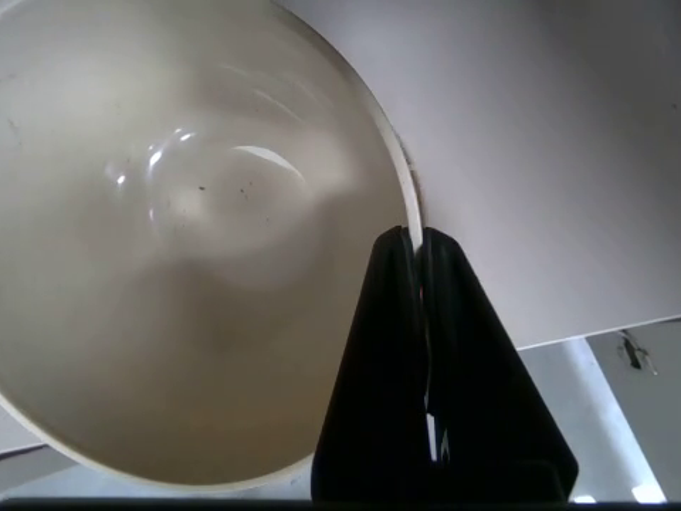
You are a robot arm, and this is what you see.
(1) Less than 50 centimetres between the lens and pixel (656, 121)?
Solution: Yes
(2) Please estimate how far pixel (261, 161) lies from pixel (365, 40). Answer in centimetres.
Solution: Approx. 9.4 centimetres
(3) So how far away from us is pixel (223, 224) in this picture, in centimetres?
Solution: Approx. 19.3 centimetres
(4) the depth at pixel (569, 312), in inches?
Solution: Approx. 7.7 inches
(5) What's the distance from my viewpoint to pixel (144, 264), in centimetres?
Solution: Approx. 19.4 centimetres
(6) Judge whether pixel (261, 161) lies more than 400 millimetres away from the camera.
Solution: No
